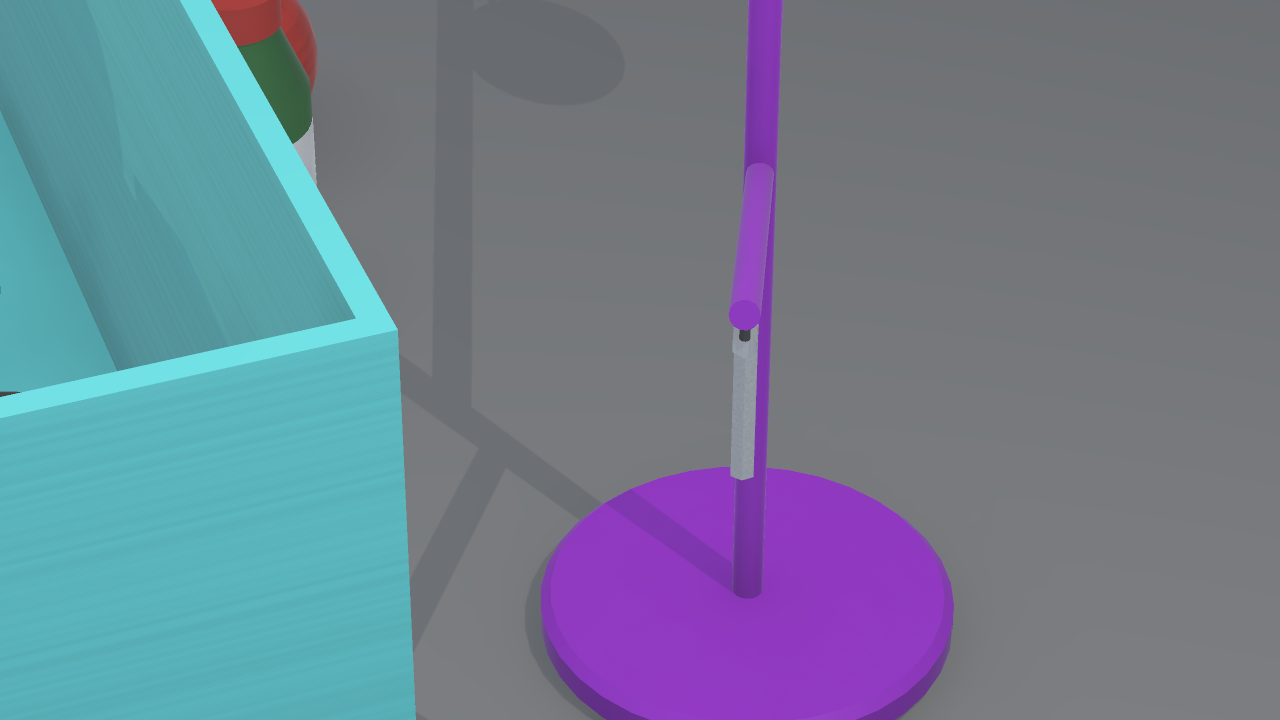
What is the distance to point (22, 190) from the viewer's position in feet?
3.94

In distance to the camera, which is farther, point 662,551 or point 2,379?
point 2,379

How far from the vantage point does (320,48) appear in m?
1.28

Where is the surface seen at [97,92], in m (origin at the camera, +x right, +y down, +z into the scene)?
(-0.164, -0.081, 1.033)

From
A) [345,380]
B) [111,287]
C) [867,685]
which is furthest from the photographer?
[111,287]

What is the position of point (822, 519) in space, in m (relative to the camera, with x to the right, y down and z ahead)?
(0.056, 0.049, 1.038)

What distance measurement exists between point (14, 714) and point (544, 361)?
0.36m

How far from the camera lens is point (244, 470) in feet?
2.54

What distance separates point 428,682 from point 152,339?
0.452ft

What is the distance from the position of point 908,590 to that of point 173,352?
9.00 inches

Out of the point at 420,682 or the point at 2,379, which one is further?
the point at 2,379

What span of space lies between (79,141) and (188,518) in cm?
33.7

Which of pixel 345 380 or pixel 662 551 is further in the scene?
pixel 662 551

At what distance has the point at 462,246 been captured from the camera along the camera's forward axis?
3.867ft

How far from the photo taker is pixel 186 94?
90.1cm

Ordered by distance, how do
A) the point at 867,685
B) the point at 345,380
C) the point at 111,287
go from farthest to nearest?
1. the point at 111,287
2. the point at 867,685
3. the point at 345,380

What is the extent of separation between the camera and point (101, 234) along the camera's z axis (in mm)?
1085

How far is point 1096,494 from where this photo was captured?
107.1cm

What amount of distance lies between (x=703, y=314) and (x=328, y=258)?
14.58 inches

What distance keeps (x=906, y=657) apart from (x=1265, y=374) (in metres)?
0.20

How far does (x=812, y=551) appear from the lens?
102.6cm

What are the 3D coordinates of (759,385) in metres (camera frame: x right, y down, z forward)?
(0.034, 0.007, 0.962)

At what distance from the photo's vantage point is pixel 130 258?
3.419ft
